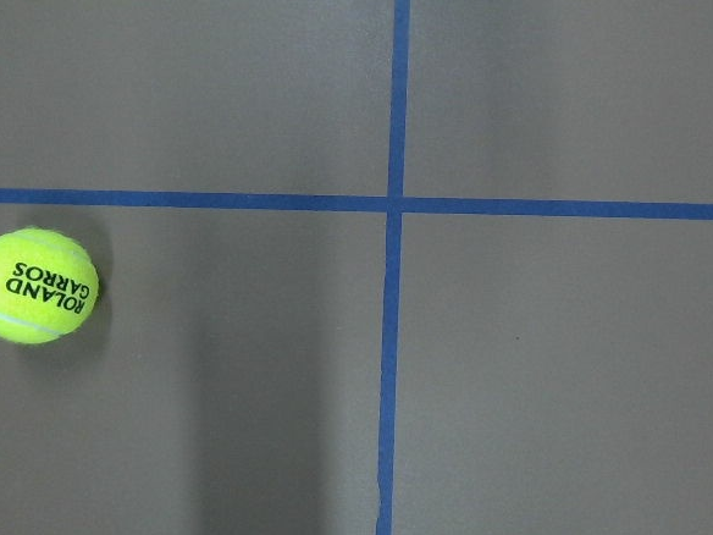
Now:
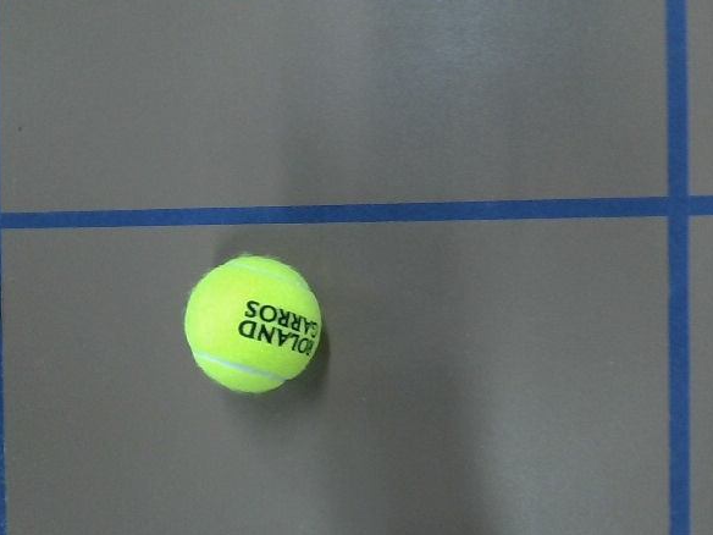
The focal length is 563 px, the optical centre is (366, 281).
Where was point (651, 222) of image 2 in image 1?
[374, 217]
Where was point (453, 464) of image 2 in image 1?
[213, 410]
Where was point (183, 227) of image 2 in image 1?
out of view
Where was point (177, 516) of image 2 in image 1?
out of view
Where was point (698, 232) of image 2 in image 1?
[408, 226]
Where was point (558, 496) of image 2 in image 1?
[296, 436]
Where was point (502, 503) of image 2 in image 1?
[252, 443]
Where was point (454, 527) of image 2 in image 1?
[212, 462]
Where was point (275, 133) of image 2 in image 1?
[74, 127]
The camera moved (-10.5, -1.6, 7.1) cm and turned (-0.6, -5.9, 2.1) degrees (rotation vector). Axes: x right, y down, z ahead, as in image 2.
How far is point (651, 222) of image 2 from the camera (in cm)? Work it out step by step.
Match in image 1: (374, 217)
Lens distortion: small
Corrected for the turn = (374, 217) rotated by (0.6, 5.9, -2.1) degrees = (430, 209)
Parallax in x = 430 - 651 = -221 px
Pixels from centre = 430 - 366 = 64 px
Depth = (focal length * move right - pixels from centre * move ahead) / parallax = (563 * (-10.5) - 64 * 7.1) / (-221) = (-5911.5 - 454.4) / (-221) = -6365.9 / (-221) = 28.8 cm
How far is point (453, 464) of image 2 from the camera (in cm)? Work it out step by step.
Match in image 1: (213, 410)
Lens distortion: small
Corrected for the turn = (213, 410) rotated by (0.6, 5.9, -2.1) degrees = (279, 405)
Parallax in x = 279 - 453 = -174 px
Pixels from centre = 279 - 366 = -87 px
Depth = (focal length * move right - pixels from centre * move ahead) / parallax = (563 * (-10.5) - (-87) * 7.1) / (-174) = (-5911.5 - (-617.7)) / (-174) = -5293.8 / (-174) = 30.4 cm
